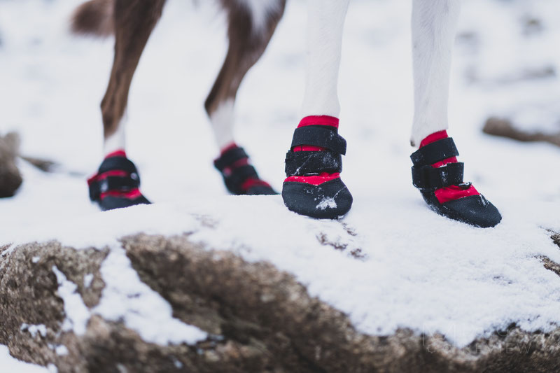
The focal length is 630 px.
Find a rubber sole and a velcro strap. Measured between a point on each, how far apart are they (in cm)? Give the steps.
Rubber sole: pixel (318, 199), depth ≈ 61.0 cm
Velcro strap: pixel (312, 162), depth ≈ 62.8 cm
Offset in the image plane ≈ 3.6 cm
Depth offset = 62.8 - 61.0 = 1.8 cm
Total distance = sqrt(offset in the image plane^2 + depth offset^2) = sqrt(3.6^2 + 1.8^2) = 4.0 cm
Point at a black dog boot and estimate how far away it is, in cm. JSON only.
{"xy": [316, 170], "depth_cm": 63.0}
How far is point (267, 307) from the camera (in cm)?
51.0
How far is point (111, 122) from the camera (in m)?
0.83
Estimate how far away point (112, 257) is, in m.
0.54
